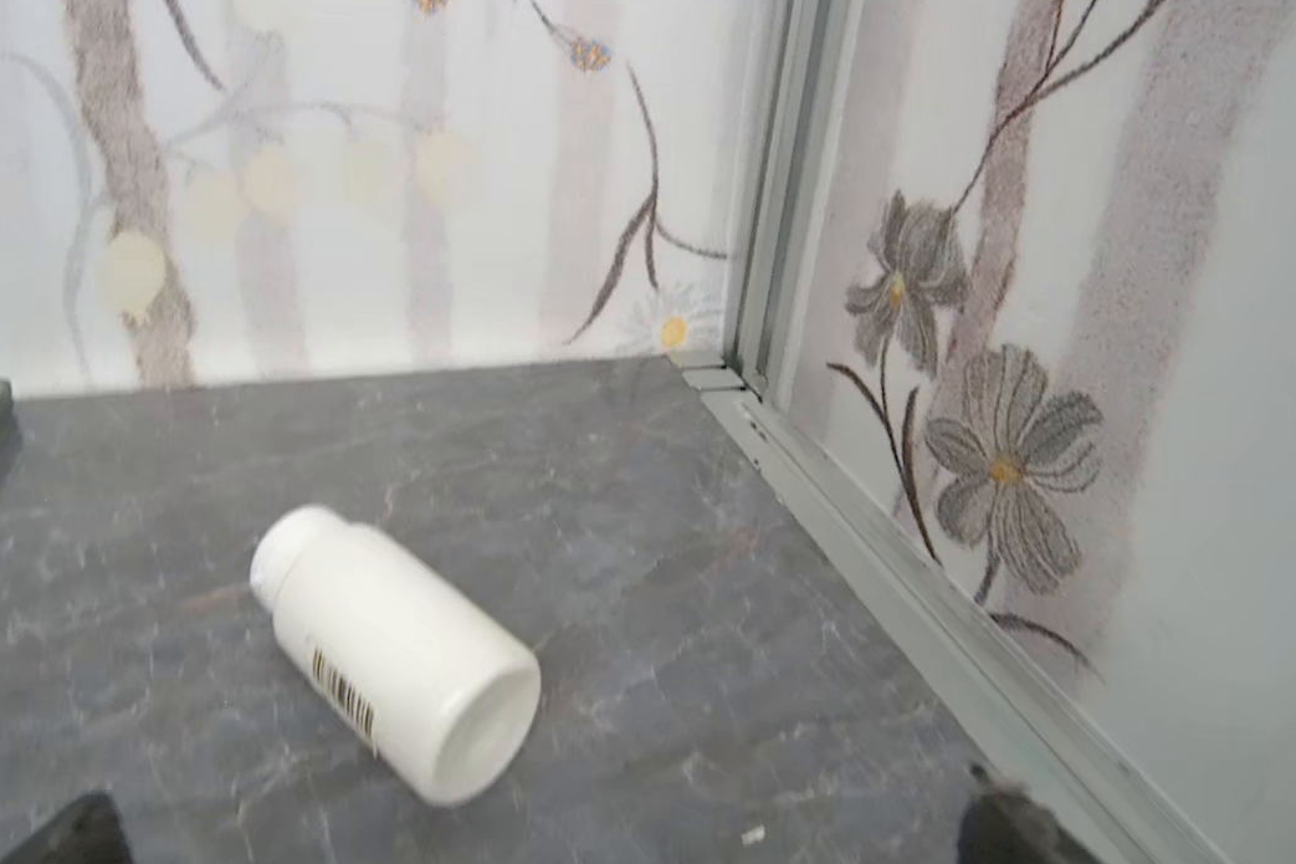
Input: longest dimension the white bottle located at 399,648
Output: 11.6cm
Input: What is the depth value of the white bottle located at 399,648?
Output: 25.8cm
